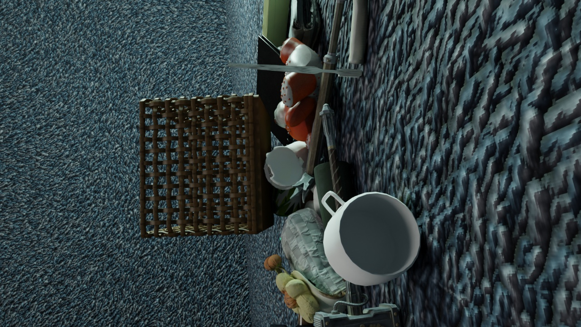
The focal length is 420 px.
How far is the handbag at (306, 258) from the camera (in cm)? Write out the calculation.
Opposite edges: (289, 215), (326, 312)
True size across the view ≈ 17.1 cm
Size in pixels = √((326 − 289)² + (312 − 215)²) = 104 px
Distance = focal length × true size ÷ size in pixels = 420 × 17.1 ÷ 104 = 69.1 cm
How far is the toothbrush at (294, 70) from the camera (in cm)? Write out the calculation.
Opposite edges: (228, 65), (362, 74)
True size across the view ≈ 18.1 cm
Size in pixels = √((362 − 228)² + (74 − 65)²) = 134 px
Distance = focal length × true size ÷ size in pixels = 420 × 18.1 ÷ 134 = 56.7 cm
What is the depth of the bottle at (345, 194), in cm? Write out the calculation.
Opposite edges: (316, 166), (326, 226)
True size across the view ≈ 9.0 cm
Size in pixels = √((326 − 316)² + (226 − 166)²) = 61 px
Distance = focal length × true size ÷ size in pixels = 420 × 9.0 ÷ 61 = 62.0 cm
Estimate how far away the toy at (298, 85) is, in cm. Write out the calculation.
Opposite edges: (304, 43), (294, 139)
True size across the view ≈ 16.9 cm
Size in pixels = √((304 − 294)² + (139 − 43)²) = 97 px
Distance = focal length × true size ÷ size in pixels = 420 × 16.9 ÷ 97 = 73.2 cm
